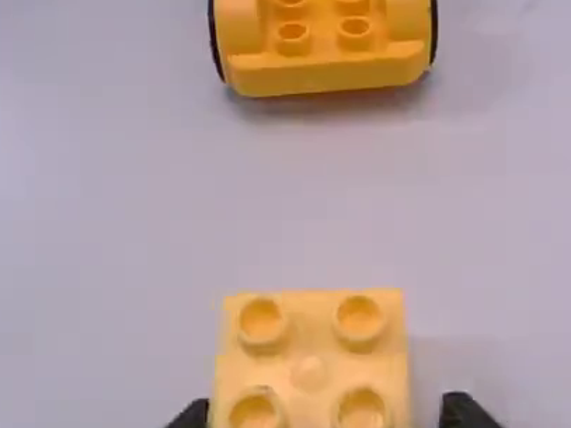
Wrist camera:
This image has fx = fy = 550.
Q1. Pick the nearer of the surface at <556, 310> and the surface at <307, 382>.
[a] the surface at <556, 310> [b] the surface at <307, 382>
A1. [b] the surface at <307, 382>

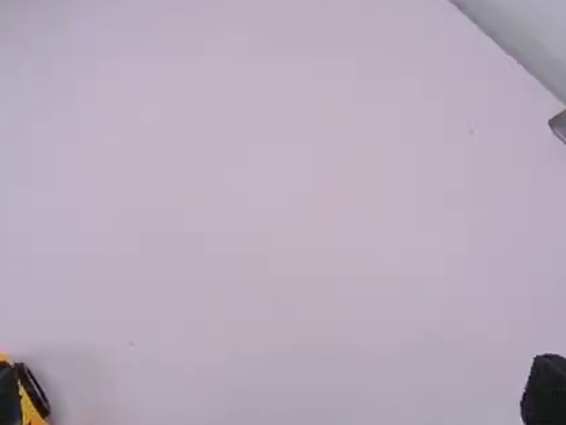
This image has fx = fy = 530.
Q2. Pick the nearer of the surface at <307, 44> and the surface at <530, 231>.
[a] the surface at <530, 231> [b] the surface at <307, 44>
A2. [a] the surface at <530, 231>

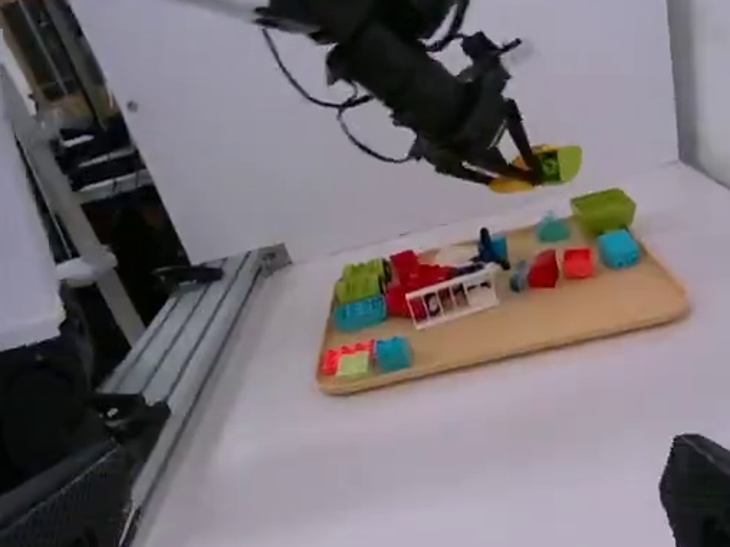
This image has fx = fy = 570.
Q3. Pick the nearer of the surface at <559, 340> and the surface at <289, 524>.
[a] the surface at <559, 340> [b] the surface at <289, 524>
A3. [b] the surface at <289, 524>

